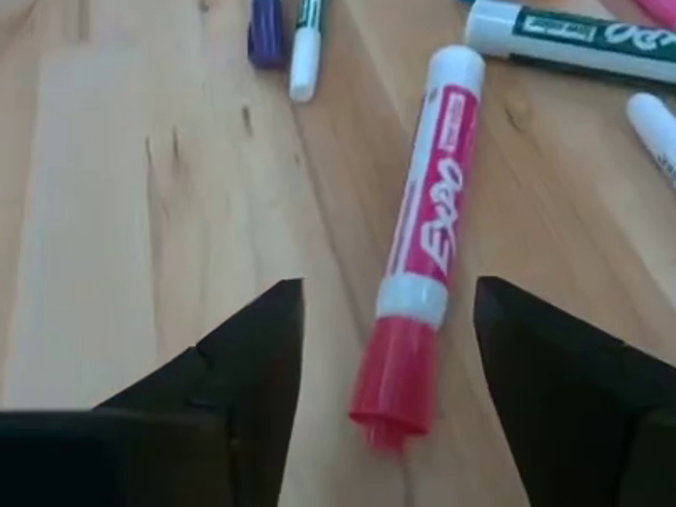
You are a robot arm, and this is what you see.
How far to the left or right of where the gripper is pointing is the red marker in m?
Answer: Right: 0.009 meters.
